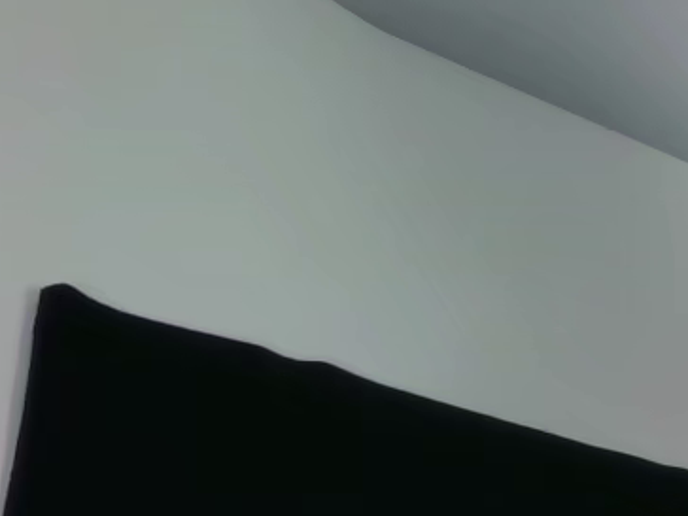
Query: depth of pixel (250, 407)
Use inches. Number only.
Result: 15.8
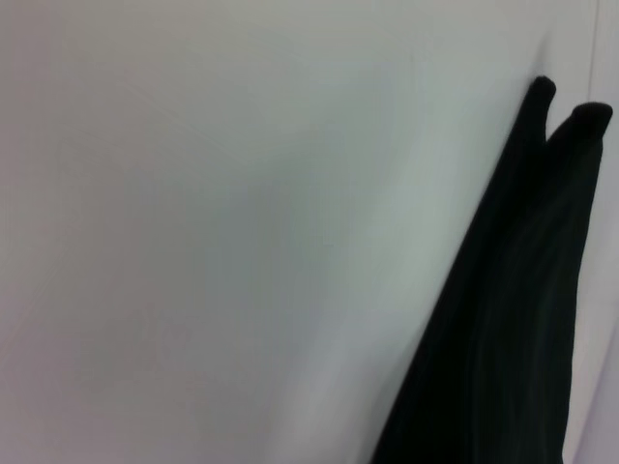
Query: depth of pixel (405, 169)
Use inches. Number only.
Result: 6.7
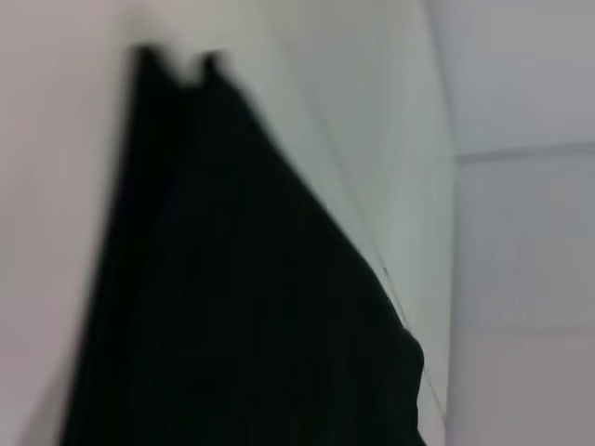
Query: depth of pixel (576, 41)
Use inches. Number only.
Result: 38.8
